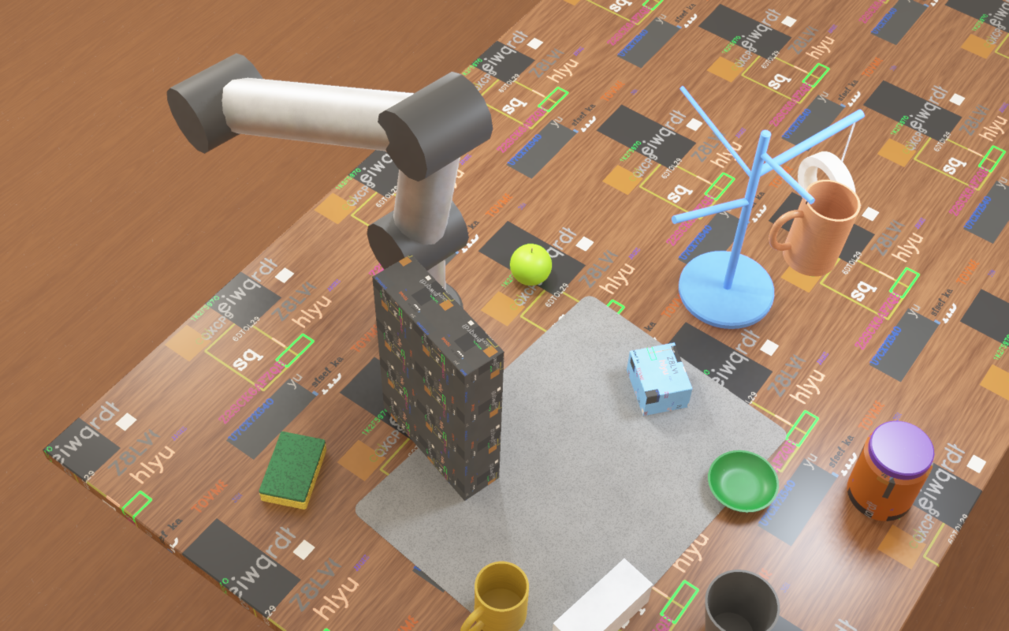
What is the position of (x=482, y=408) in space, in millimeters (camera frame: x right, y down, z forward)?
(-27, 114, 1636)

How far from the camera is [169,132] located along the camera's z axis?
307.8cm

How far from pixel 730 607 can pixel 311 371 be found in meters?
0.674

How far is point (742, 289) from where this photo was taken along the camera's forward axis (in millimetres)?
2004

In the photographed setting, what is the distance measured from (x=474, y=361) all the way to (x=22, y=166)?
1829 mm

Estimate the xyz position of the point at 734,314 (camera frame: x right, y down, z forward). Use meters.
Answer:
(0.342, -0.002, 1.975)

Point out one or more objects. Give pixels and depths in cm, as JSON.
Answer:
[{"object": "sponge", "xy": [292, 470], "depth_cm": 178.3}, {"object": "box", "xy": [440, 375], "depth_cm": 161.7}]

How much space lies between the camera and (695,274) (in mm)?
2019

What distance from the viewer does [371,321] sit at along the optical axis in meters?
1.968

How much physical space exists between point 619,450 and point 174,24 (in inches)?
78.05

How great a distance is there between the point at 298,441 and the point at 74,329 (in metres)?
1.112

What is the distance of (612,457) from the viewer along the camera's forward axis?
183.6cm

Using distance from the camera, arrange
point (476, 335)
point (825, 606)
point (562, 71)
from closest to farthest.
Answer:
point (476, 335) → point (825, 606) → point (562, 71)

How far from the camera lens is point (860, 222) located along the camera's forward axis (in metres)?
2.108

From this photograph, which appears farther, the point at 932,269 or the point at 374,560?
the point at 932,269

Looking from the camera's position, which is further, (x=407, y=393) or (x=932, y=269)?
(x=932, y=269)

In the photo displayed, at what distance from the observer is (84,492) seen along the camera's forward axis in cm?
250.6

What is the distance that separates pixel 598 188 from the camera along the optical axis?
2.139 metres
